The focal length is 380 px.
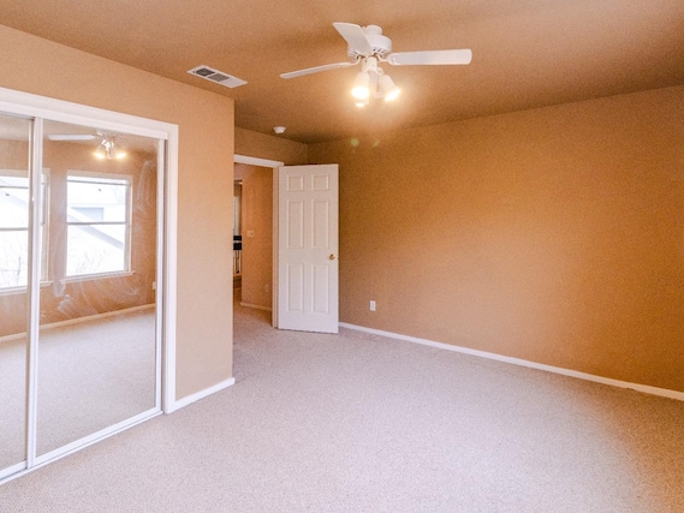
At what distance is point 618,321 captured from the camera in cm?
334

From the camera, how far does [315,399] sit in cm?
312

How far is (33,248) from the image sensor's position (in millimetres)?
2293

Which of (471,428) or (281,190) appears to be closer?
(471,428)

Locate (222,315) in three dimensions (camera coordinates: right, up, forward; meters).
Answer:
(-1.04, -0.52, 3.36)

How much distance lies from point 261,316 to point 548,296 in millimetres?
4053

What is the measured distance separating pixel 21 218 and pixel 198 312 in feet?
4.35

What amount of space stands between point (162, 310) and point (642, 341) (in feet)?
13.1

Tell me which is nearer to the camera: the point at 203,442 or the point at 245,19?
the point at 245,19

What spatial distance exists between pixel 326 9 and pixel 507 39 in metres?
1.14

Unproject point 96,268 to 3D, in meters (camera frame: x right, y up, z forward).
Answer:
(-1.83, -0.09, 2.86)

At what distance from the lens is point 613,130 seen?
10.8ft

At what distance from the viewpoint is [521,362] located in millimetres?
3874

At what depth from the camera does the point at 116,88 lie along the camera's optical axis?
263 centimetres

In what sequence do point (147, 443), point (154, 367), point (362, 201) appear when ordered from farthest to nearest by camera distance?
1. point (362, 201)
2. point (154, 367)
3. point (147, 443)

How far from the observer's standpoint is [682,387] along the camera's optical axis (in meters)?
3.08

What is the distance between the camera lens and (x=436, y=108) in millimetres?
3725

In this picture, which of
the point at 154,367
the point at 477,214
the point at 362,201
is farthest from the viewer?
the point at 362,201

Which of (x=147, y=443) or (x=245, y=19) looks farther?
(x=147, y=443)

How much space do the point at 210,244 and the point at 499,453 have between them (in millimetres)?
2632

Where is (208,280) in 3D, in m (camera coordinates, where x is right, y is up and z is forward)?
(-1.13, -0.20, 3.23)

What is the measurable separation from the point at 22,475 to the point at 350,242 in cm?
387

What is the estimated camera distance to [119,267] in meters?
2.94
